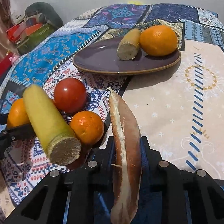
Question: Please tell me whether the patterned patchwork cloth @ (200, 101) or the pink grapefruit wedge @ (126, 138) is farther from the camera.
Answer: The patterned patchwork cloth

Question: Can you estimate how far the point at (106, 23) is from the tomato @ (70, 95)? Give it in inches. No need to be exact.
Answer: ~13 in

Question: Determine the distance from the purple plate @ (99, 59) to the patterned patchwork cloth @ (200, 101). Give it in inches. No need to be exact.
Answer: ~7 in

